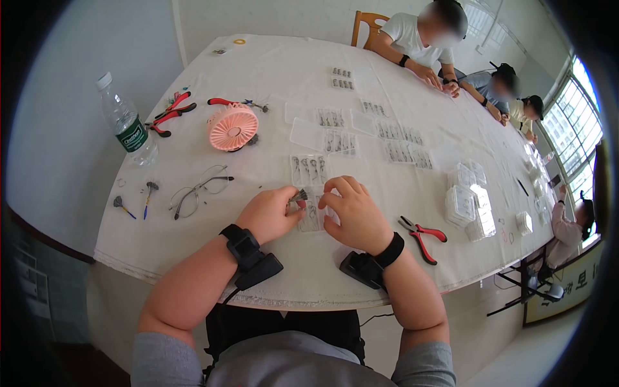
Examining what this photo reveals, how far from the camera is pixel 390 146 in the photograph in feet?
1.42

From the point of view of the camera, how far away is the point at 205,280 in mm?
201

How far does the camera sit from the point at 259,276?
0.25 meters

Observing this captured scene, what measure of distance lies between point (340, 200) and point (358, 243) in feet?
0.21

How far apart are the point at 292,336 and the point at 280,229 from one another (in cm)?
29.3

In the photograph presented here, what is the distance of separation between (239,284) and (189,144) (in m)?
0.30

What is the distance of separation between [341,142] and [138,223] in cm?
44.7

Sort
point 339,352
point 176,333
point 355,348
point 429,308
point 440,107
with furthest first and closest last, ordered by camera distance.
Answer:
point 440,107 → point 355,348 → point 339,352 → point 429,308 → point 176,333

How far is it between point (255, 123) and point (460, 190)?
1.483 feet

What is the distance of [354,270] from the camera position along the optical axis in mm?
262

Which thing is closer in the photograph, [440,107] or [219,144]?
[219,144]

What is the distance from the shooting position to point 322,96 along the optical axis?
484 millimetres

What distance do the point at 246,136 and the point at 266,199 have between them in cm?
13.7

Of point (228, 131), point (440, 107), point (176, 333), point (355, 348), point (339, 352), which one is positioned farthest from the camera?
point (440, 107)

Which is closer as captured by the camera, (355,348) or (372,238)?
(372,238)

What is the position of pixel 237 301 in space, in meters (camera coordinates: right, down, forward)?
(-0.104, 0.166, 0.245)

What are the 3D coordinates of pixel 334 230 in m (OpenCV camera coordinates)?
(0.039, 0.058, 0.278)

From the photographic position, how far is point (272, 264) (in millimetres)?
257

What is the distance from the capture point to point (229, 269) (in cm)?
22.9

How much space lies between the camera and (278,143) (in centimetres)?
38.7

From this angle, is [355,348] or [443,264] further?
[355,348]

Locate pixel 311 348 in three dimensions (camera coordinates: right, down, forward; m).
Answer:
(0.009, 0.336, 0.318)

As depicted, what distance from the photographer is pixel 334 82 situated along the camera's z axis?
528 millimetres
